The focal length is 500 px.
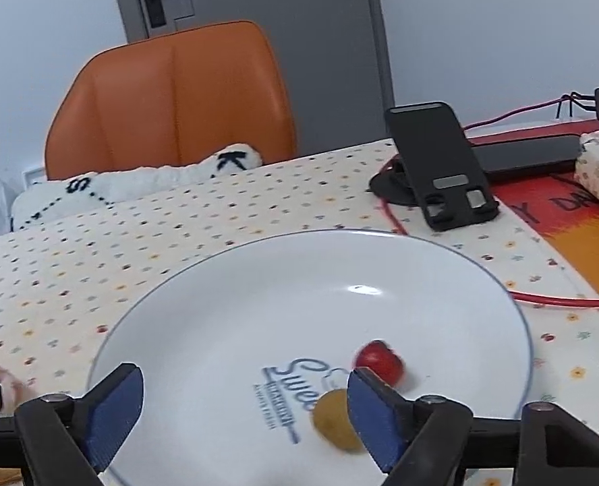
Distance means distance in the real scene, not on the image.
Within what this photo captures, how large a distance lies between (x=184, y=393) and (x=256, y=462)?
61 mm

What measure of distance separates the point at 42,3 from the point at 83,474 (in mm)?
1775

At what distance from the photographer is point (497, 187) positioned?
43.3 centimetres

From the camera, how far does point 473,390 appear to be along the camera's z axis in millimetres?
209

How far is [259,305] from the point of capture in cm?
29.7

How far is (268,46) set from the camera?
2.415ft

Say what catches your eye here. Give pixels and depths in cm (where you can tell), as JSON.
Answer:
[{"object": "yellowish fruit", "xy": [334, 420], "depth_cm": 20.1}, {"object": "white plate", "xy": [229, 295], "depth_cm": 29.7}, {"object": "small red fruit", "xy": [380, 360]}]

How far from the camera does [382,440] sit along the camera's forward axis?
10.2cm

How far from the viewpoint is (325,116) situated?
1802 millimetres

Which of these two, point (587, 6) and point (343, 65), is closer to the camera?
point (587, 6)

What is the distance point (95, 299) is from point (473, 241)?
28.4 centimetres

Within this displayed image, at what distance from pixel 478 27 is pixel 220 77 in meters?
0.730

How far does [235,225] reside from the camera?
0.433 metres

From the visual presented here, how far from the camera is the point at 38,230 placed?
1.668ft

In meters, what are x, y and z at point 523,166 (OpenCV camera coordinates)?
(0.209, -0.071, 0.433)

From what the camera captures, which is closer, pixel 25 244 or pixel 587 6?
pixel 25 244

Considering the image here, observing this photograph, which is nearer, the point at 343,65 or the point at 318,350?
the point at 318,350

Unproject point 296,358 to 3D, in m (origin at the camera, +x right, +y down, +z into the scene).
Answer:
(-0.001, 0.062, 0.265)
